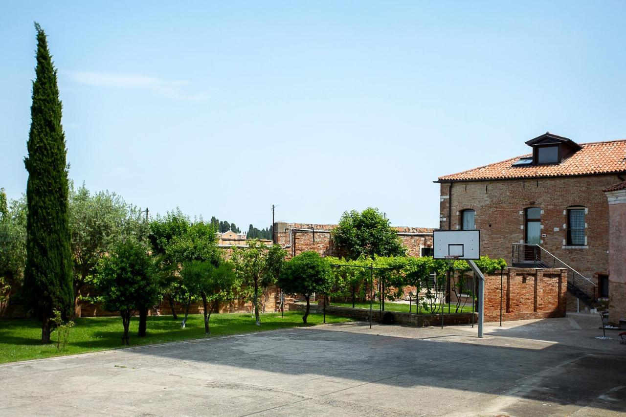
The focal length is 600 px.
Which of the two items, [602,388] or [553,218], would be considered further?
[553,218]

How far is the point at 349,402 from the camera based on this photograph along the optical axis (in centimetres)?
1078

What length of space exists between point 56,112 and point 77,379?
907 cm

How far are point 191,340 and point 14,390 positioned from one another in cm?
749

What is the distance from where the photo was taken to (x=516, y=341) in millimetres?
19422

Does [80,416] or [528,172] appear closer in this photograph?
[80,416]

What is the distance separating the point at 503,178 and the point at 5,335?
2537cm

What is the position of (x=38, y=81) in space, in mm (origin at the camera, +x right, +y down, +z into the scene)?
(-8228, -3817, 17969)

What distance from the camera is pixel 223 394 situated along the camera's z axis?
11266mm

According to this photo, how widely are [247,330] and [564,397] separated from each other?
12.3 meters

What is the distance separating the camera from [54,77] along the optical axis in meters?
18.2

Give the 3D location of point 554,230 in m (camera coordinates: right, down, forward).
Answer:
(12.68, 1.16, 31.45)

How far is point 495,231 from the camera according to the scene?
33.7 metres

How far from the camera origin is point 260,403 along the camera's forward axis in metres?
10.6

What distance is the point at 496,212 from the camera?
3362 centimetres

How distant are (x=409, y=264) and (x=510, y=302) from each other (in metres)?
5.24

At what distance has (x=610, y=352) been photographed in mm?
17531

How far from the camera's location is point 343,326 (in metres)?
23.0

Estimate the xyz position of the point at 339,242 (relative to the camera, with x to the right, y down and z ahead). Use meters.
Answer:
(1.54, 1.99, 35.25)

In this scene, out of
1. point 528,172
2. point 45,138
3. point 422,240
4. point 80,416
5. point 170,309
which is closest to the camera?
point 80,416

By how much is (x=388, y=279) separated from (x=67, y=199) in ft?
41.2

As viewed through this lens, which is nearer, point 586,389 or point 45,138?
point 586,389

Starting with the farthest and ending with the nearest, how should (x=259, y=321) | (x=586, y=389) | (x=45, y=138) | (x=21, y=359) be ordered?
(x=259, y=321)
(x=45, y=138)
(x=21, y=359)
(x=586, y=389)
